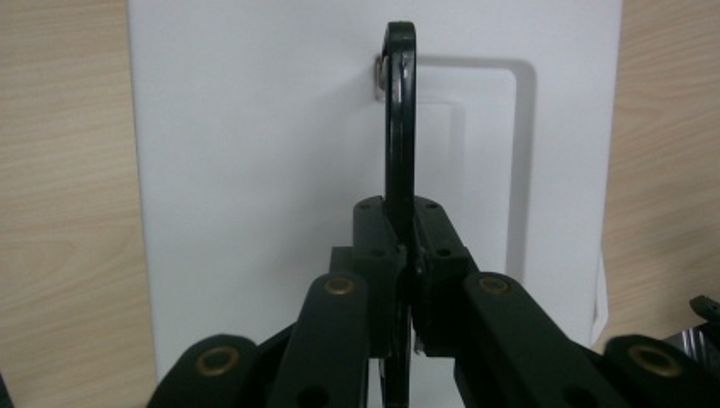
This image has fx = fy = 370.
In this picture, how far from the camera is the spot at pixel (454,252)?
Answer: Depth: 79 mm.
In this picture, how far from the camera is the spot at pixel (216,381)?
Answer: Depth: 53 mm.
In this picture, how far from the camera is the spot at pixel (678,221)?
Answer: Depth: 394 mm.
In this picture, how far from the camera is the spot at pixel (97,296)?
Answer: Depth: 279 mm.
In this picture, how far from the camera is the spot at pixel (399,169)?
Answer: Depth: 91 mm.
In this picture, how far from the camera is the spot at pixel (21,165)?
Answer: Depth: 257 mm.
